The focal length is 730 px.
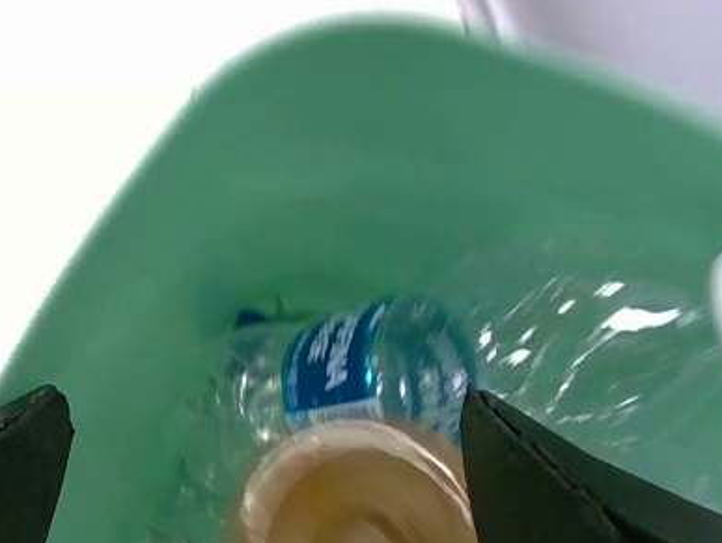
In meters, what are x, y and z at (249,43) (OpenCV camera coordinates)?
(-0.065, -0.130, 0.423)

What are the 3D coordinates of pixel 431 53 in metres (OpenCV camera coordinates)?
(0.016, -0.050, 0.174)

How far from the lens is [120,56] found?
408 millimetres

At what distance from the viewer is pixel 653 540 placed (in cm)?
7.6

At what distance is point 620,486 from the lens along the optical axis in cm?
9.6

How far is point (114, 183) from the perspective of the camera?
39.3 centimetres

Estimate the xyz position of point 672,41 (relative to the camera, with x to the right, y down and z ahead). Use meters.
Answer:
(0.154, -0.114, 0.386)

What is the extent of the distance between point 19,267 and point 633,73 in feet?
1.144

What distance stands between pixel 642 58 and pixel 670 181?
23.7 cm

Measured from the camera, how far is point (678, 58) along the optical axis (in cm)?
38.6

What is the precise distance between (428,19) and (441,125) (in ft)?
0.875

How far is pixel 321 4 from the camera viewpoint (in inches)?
17.17

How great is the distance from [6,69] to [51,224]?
0.092 meters

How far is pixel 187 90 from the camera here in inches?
16.18

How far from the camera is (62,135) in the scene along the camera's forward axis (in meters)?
0.394

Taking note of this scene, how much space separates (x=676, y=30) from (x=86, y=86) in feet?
1.010

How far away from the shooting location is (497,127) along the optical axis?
200mm

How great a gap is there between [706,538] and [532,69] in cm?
12.4
